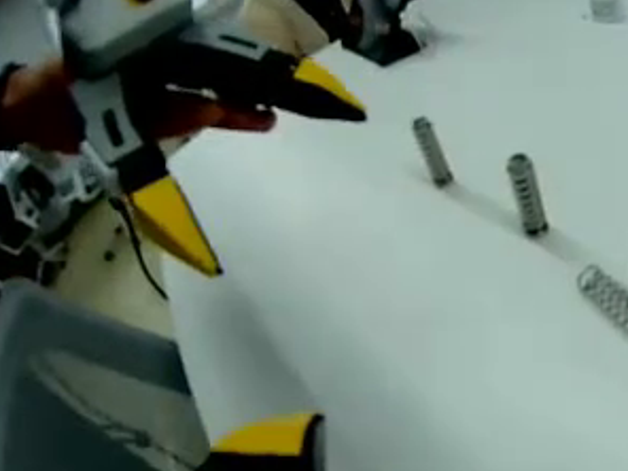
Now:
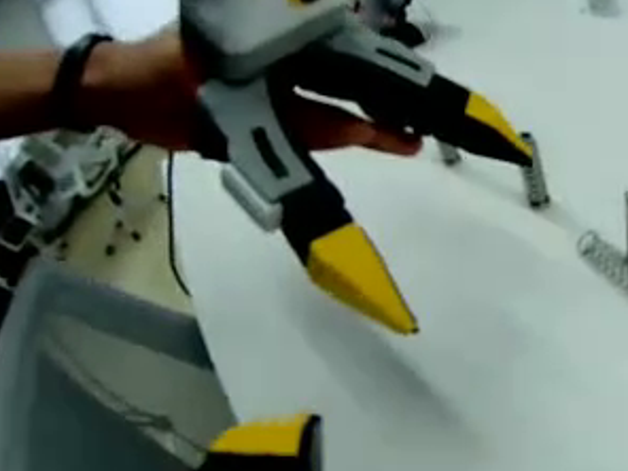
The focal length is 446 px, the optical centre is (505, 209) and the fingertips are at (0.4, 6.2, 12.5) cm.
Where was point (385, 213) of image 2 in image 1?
[376, 237]
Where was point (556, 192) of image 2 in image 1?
[555, 218]
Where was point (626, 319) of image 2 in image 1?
out of view
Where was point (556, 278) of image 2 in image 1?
[554, 310]
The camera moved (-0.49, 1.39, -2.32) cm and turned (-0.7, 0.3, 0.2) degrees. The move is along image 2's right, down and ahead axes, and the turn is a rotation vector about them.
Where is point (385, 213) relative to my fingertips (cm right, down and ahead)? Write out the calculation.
In image 1: (376, 237)
Lens distortion: small
With the camera's turn undone = (376, 237) rotated by (0.7, -0.3, -0.2) degrees = (374, 232)
Parallax in y = 232 - 213 = 19 px
Pixels from centre = 232 - 209 = 23 px
Depth = (focal length * move down - pixels from centre * move ahead) / parallax = (446 * 1.39 - 23 * (-2.32)) / 19 = (619.94 - (-53.36)) / 19 = 673.3 / 19 = 35.4 cm
Right of the camera ~ -9.8 cm
Down from the camera ~ 0.3 cm
Offset = (right, down, depth) - fingertips = (-9.8, 0.3, 35.4) - (0.4, 6.2, 12.5) = (-10.2, -5.9, 22.9) cm
Between the fingers? no
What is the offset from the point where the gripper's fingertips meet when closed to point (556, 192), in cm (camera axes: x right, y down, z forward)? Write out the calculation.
In image 1: (555, 218)
Lens distortion: small
With the camera's turn undone = (555, 218) rotated by (0.7, -0.3, -0.2) degrees = (553, 212)
Parallax in y = 212 - 192 = 20 px
Pixels from centre = 212 - 209 = 3 px
Depth = (focal length * move down - pixels from centre * move ahead) / parallax = (446 * 1.39 - 3 * (-2.32)) / 20 = (619.94 - (-6.96)) / 20 = 626.9 / 20 = 31.3 cm
Right of the camera = (x - centre x) * depth / focal length = (556 - 505) * 31.3 / 446 = 3.6 cm
Down from the camera = (y - centre y) * depth / focal length = (192 - 209) * 31.3 / 446 = -1.2 cm
Offset = (right, down, depth) - fingertips = (3.6, -1.2, 31.3) - (0.4, 6.2, 12.5) = (3.2, -7.4, 18.8) cm
Between the fingers? no
